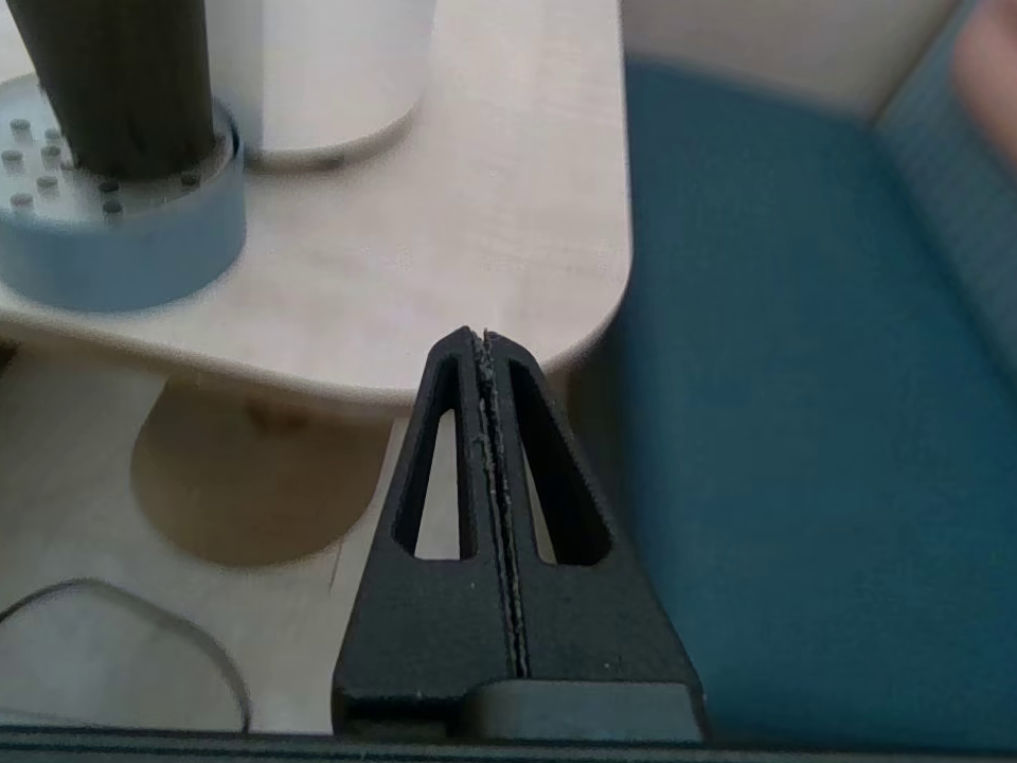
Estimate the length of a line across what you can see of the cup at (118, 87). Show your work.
True span: about 6.1 cm
Opposite edges: (46, 93), (210, 80)
Span in pixels = sqrt((210 - 46)^2 + (93 - 80)^2) = 165 px
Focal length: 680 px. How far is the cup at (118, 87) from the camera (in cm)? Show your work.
Depth = focal length * true span / span in pixels = 680 * 6.1 / 165 = 25.1 cm
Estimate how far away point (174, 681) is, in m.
0.866
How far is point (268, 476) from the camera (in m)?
1.072
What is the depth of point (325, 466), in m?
1.099
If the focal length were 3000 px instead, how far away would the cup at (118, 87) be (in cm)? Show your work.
Depth = focal length * true span / span in pixels = 3000 * 6.1 / 165 = 110.9 cm
